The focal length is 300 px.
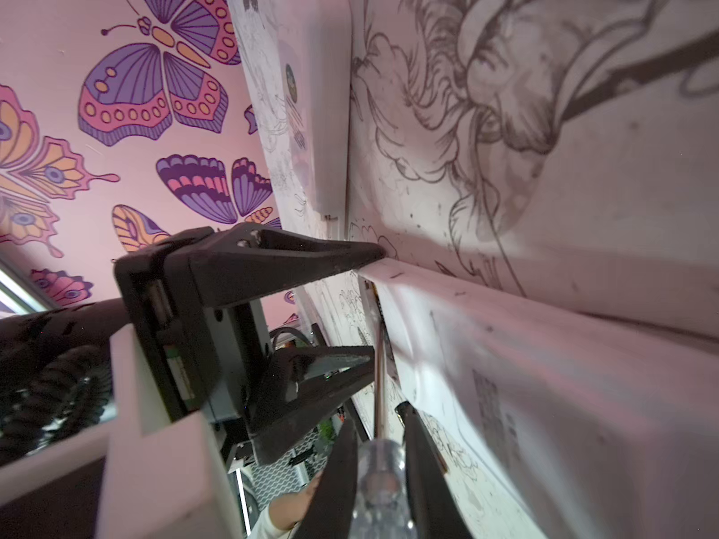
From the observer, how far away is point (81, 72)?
0.377 meters

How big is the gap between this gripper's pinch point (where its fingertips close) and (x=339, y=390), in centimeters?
6.0

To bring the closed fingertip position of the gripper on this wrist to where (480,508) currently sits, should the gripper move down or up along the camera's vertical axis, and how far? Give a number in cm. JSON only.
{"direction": "down", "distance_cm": 6.0}

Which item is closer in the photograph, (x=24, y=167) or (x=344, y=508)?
(x=344, y=508)

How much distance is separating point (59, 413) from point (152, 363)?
0.040 m

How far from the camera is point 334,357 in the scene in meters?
0.181

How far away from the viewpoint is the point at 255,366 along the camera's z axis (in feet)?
0.591

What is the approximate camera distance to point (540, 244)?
0.067m

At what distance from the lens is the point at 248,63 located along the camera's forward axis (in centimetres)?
33.5

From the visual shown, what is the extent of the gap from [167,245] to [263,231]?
46mm

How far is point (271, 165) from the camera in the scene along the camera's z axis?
41.9 cm

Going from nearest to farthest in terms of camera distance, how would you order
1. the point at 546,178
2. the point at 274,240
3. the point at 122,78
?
the point at 546,178 < the point at 274,240 < the point at 122,78

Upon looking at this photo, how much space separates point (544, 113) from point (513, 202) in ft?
0.064

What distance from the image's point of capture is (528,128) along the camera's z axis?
6.1 centimetres

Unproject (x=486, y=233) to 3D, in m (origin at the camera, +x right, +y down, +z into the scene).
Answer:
(0.036, -0.009, 0.083)

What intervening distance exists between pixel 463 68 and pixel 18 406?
7.40 inches

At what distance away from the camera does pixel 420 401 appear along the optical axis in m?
0.122

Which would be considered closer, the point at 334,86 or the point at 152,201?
the point at 334,86

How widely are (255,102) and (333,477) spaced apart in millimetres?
408

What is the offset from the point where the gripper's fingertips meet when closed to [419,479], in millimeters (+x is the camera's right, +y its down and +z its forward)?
(8, -6, -29)

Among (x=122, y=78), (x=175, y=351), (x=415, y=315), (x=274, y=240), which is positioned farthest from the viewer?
(x=122, y=78)

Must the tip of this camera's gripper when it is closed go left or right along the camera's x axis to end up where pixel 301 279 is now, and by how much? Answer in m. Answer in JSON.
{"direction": "left", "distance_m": 0.030}

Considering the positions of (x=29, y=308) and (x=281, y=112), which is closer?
(x=281, y=112)

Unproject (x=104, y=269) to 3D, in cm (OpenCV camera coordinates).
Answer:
(-41.8, 0.0, 53.4)

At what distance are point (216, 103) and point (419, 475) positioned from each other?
51.8cm

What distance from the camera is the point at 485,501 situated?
13.9 centimetres

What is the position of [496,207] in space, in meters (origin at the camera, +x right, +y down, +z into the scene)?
(0.036, -0.015, 0.076)
